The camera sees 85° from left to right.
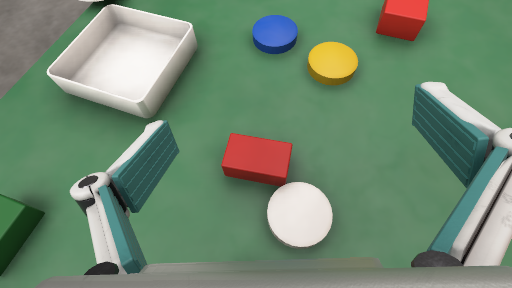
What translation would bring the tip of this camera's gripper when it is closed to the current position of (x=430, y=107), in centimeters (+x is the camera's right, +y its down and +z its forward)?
(6.6, -0.4, -3.7)

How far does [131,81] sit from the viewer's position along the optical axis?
13.91 inches

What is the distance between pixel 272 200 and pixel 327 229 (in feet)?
0.181

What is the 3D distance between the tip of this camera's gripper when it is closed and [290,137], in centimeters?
14.3

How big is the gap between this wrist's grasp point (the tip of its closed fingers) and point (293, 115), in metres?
0.157

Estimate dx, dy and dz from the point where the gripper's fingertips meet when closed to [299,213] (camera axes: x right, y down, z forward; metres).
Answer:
(0.023, 0.077, 0.086)

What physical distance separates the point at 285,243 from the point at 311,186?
0.190 feet

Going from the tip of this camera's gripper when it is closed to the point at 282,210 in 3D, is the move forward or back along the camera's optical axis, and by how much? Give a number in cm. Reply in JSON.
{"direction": "forward", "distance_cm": 8.8}

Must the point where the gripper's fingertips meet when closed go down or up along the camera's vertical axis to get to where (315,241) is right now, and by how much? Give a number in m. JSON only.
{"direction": "down", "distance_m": 0.099}

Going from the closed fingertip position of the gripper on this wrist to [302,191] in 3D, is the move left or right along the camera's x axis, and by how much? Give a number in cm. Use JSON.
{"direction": "right", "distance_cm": 2.7}

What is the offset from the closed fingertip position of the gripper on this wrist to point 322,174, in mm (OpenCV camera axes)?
(52, 45, 119)

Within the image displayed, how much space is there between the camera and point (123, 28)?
399mm

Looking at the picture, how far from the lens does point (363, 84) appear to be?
1.122ft

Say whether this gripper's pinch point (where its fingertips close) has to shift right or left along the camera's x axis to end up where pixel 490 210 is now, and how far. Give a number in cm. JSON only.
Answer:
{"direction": "right", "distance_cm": 4.9}

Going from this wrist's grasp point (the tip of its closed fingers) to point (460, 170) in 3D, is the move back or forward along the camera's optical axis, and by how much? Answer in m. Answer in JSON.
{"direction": "back", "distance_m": 0.056}

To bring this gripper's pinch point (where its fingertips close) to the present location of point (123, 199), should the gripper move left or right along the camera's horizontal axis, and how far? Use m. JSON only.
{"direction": "left", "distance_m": 0.085}

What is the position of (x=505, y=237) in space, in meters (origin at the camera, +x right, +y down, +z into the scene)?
(0.066, 0.025, 0.075)

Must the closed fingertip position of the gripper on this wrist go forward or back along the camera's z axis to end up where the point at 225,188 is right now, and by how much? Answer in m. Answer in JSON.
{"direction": "forward", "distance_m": 0.116}

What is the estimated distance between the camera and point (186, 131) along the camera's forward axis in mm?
320

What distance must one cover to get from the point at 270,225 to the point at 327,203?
0.057 meters
